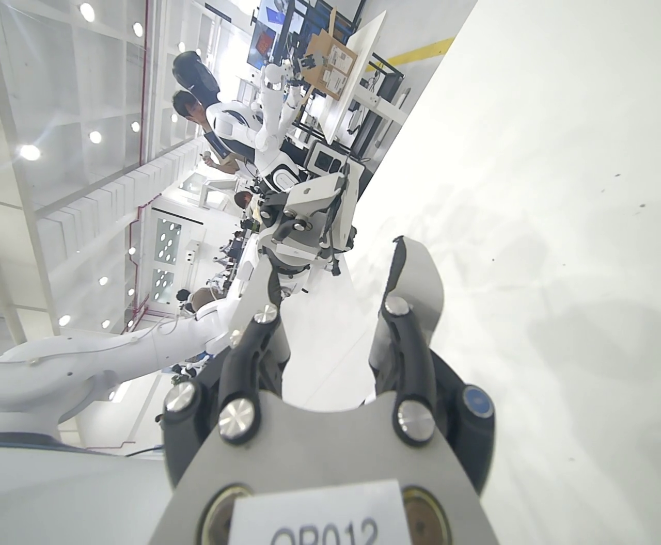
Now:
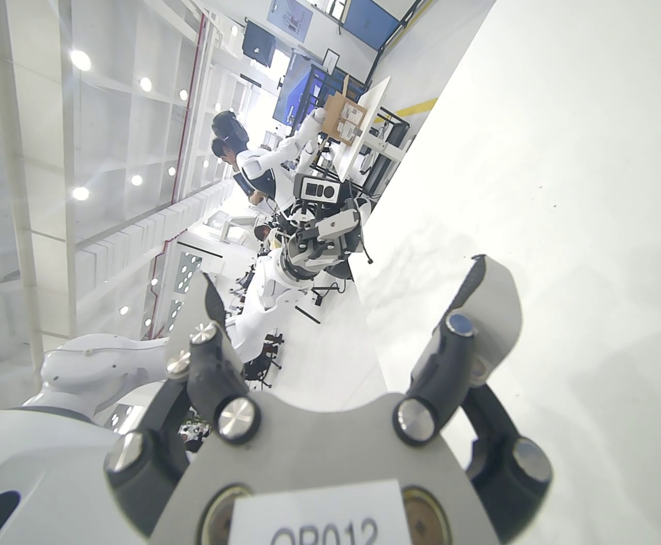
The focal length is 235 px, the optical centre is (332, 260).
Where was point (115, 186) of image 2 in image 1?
[71, 144]
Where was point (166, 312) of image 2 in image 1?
[148, 281]
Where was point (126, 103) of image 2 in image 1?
[67, 38]
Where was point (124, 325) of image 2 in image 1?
[105, 296]
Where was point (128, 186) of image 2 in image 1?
[87, 143]
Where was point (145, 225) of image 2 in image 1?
[112, 190]
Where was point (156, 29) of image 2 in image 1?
out of view
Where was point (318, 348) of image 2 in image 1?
[306, 315]
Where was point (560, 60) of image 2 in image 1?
out of view
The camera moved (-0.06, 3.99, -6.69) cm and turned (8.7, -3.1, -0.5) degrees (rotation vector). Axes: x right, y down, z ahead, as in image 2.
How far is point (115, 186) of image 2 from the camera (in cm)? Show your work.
Match in image 1: (71, 144)
Lens distortion: too large to triangulate
Depth by eye ≈ 364.9 cm
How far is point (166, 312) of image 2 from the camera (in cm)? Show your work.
Match in image 1: (148, 281)
Lens distortion: small
With the camera's turn undone = (148, 281) rotated by (-8.7, 3.1, 0.5) degrees = (163, 315)
Parallax in x = 163 − 166 = -3 px, too small to triangulate
Depth by eye ≈ 506.5 cm
